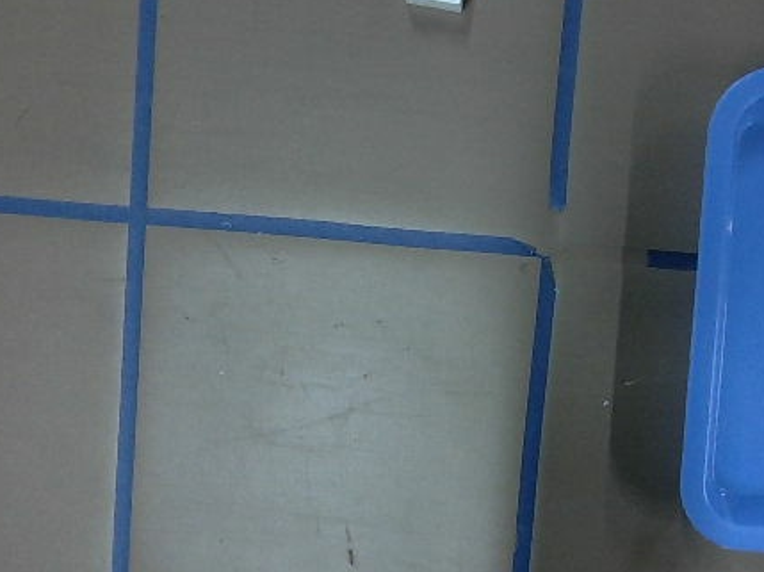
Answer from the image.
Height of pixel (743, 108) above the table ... 4.2 cm
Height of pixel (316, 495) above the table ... 0.0 cm
